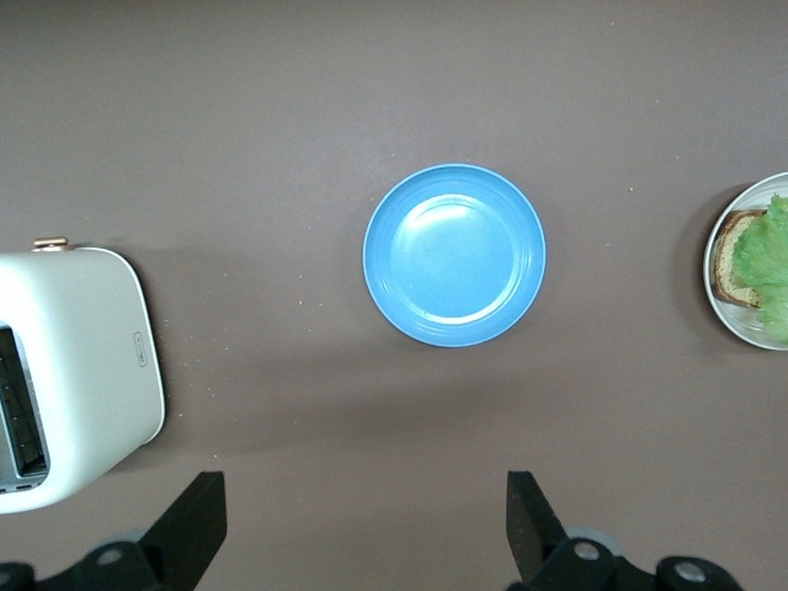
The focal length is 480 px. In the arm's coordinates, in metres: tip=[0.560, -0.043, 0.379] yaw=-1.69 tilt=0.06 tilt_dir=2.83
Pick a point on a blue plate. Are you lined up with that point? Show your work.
Blue plate: pixel (456, 253)
Spot straight below the gripper: (393, 306)
Offset right in the image ≈ 0.072 m
Offset up in the image ≈ 0.057 m
Image right, in the arm's axes = (cos(yaw), sin(yaw)) = (cos(-1.69), sin(-1.69)) = (-0.119, -0.993)
Image up, in the arm's axes = (-sin(yaw), cos(yaw)) = (0.993, -0.119)
Move = offset right × image right + offset up × image up = 0.072 × (-0.119, -0.993) + 0.057 × (0.993, -0.119) = (0.048, -0.078) m
Target = tip + move = (0.560, -0.043) + (0.048, -0.078) = (0.608, -0.121) m
Distance to move = √(0.048² + (-0.078)²) = 0.092 m
Lined up (within 0.02 m)? 0.092 ≥ 0.02, so no
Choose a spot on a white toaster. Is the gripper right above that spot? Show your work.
White toaster: pixel (80, 381)
Spot straight below the gripper: (393, 306)
Offset right in the image ≈ -0.271 m
Offset up in the image ≈ -0.040 m
Image right, in the arm's axes = (cos(yaw), sin(yaw)) = (cos(-1.69), sin(-1.69)) = (-0.119, -0.993)
Image up, in the arm's axes = (-sin(yaw), cos(yaw)) = (0.993, -0.119)
Move = offset right × image right + offset up × image up = -0.271 × (-0.119, -0.993) + (-0.040) × (0.993, -0.119) = (-0.007, 0.274) m
Target = tip + move = (0.560, -0.043) + (-0.007, 0.274) = (0.553, 0.231) m
Distance to move = √((-0.007)² + 0.274²) = 0.274 m
Lined up (within 0.02 m)? 0.274 ≥ 0.02, so no
